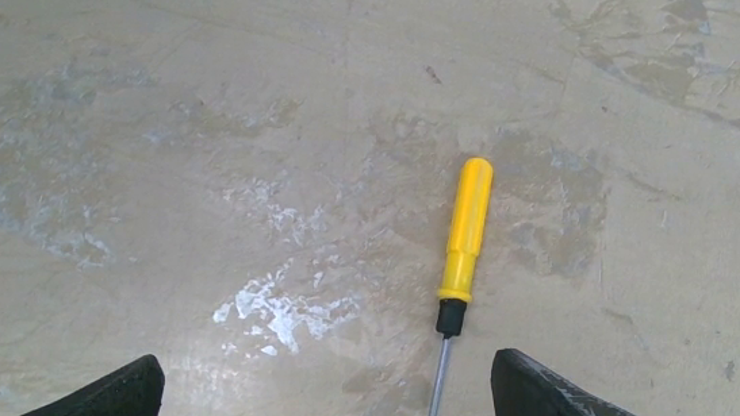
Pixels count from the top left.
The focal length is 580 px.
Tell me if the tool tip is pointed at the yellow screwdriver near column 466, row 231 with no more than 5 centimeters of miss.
No
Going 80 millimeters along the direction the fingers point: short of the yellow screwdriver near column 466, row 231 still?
Yes
